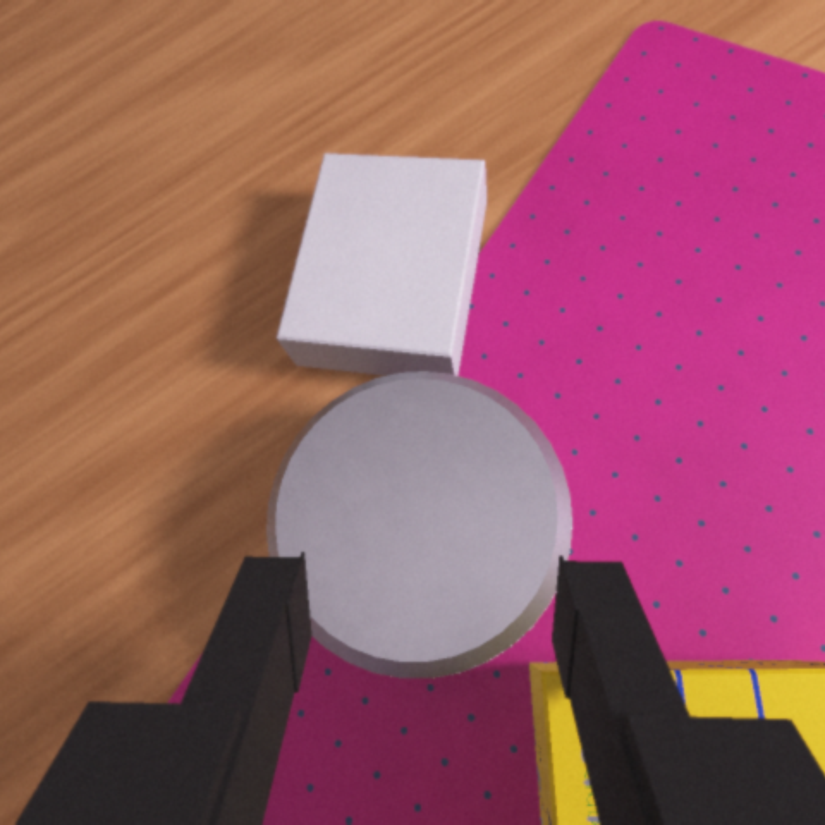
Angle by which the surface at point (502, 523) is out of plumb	90 degrees
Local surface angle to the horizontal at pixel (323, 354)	90 degrees
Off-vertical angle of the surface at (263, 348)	90 degrees
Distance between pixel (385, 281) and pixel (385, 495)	7 centimeters
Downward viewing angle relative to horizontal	69 degrees
